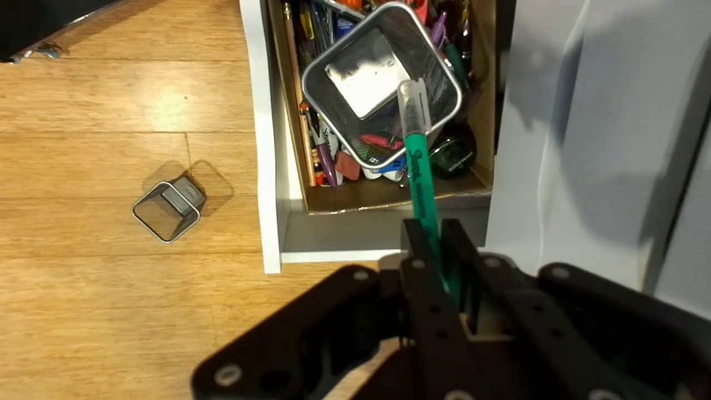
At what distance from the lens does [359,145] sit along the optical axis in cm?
43.4

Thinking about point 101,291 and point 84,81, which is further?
point 101,291

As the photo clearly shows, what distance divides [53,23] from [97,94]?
0.582 ft

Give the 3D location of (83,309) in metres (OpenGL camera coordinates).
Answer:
(-0.639, -0.247, -0.947)

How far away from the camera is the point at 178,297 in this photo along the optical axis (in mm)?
956

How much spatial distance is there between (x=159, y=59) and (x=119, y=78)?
0.287 feet

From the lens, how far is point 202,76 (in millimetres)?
798

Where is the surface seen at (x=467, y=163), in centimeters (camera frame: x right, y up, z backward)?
(12.1, 4.4, -45.4)

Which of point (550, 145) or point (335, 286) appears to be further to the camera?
point (550, 145)

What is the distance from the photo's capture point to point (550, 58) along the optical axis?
0.287 metres

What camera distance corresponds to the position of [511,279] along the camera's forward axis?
4.68 inches

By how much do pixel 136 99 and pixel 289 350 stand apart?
860mm

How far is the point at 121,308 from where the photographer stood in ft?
3.128

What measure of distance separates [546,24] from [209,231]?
793mm

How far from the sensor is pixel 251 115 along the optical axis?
82.9cm

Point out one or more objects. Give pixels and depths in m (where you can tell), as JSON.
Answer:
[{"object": "sharpie", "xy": [420, 172], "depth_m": 0.180}, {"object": "mesh cup", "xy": [383, 161]}]

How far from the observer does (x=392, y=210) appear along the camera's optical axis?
0.476 metres

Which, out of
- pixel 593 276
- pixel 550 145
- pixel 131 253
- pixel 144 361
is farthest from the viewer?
pixel 144 361
